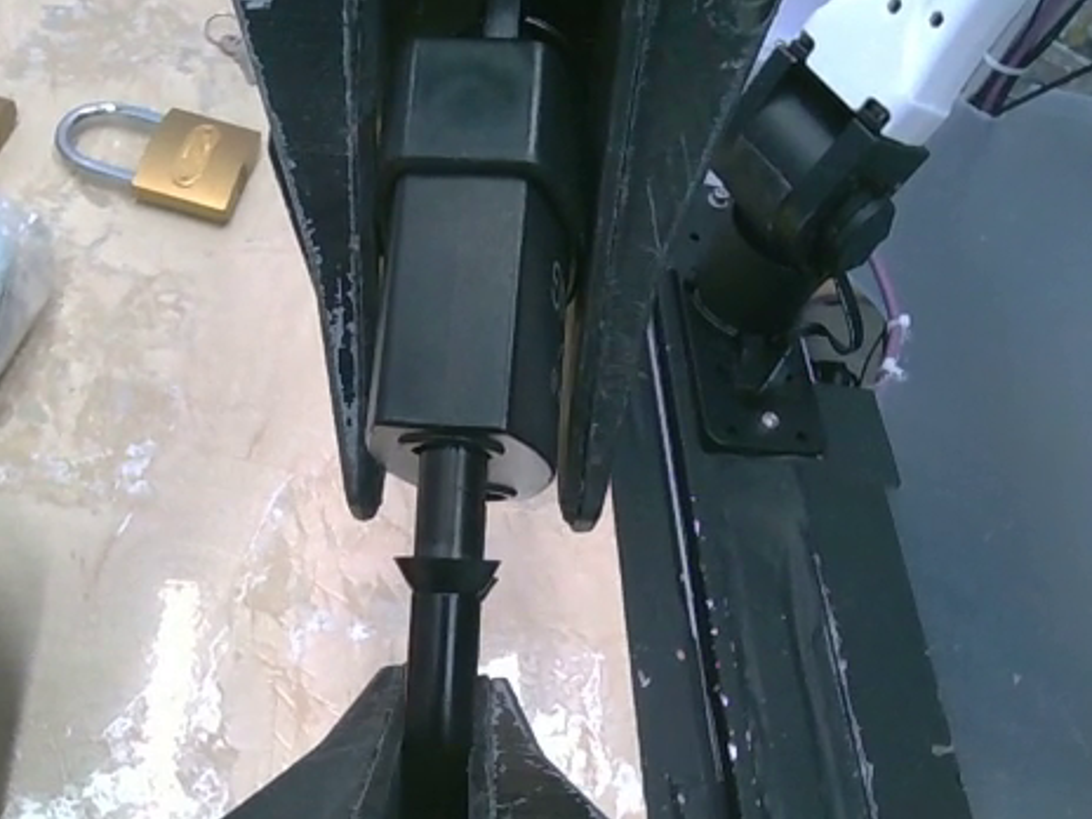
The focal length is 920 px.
At its longest, the padlock at (201, 158) measures roughly 105 millimeters.
By my estimate, the padlock at (201, 158) is 488 millimeters from the camera.
